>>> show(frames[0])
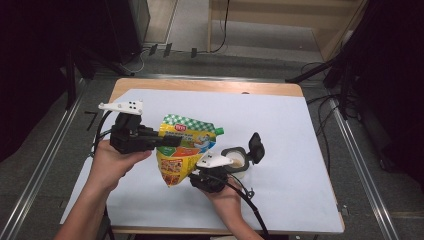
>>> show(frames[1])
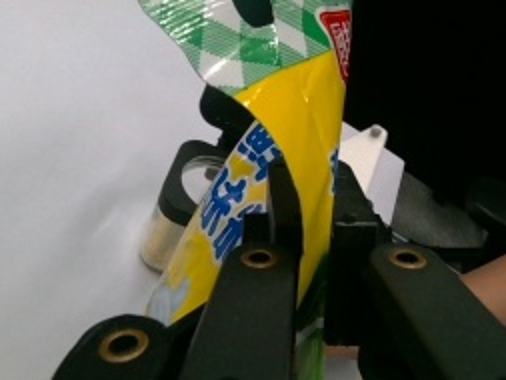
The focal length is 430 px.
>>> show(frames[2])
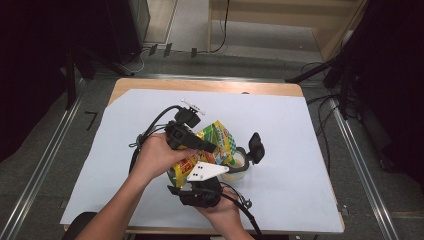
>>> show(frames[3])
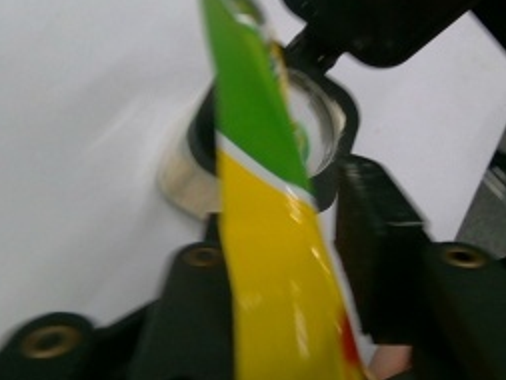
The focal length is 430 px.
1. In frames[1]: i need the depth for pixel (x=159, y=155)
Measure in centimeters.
Its depth is about 41.9 cm.
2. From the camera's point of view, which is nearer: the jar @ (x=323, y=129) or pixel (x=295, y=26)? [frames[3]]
I'd say the jar @ (x=323, y=129).
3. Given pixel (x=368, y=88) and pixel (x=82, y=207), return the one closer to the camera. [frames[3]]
Pixel (x=82, y=207) is nearer the lens.
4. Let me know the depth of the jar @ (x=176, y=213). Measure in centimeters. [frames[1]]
Depth: 28.5 cm.
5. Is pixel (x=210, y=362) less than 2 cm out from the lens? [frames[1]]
No.
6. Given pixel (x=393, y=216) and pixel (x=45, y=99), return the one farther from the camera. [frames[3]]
The farther one is pixel (x=45, y=99).
